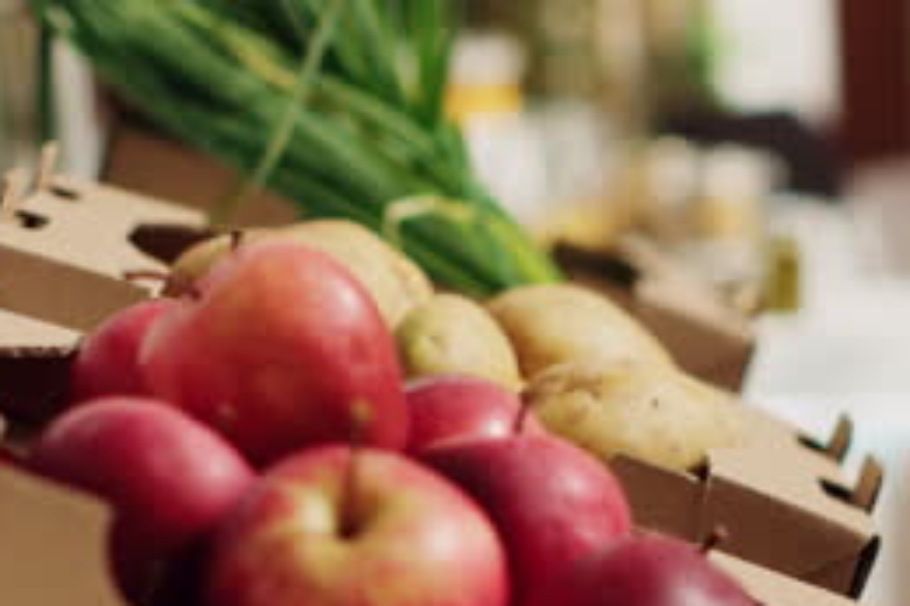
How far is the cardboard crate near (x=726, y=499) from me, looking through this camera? It's about 110.7 centimetres away.
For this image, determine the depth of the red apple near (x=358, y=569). Its depth is about 88.7 centimetres.
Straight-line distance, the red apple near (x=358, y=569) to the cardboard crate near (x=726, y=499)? It's about 24.5 centimetres.
